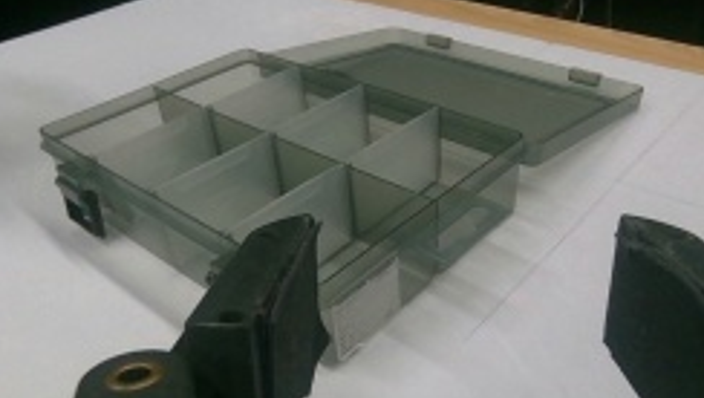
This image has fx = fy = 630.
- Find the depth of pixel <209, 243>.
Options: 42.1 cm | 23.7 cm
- 23.7 cm
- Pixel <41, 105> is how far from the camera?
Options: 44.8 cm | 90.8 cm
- 44.8 cm
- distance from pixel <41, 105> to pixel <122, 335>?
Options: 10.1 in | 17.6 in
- 10.1 in
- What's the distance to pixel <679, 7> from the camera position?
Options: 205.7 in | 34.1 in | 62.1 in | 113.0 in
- 62.1 in
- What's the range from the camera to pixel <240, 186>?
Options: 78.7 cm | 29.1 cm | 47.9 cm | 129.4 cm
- 29.1 cm
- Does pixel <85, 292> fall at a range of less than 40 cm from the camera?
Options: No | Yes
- Yes
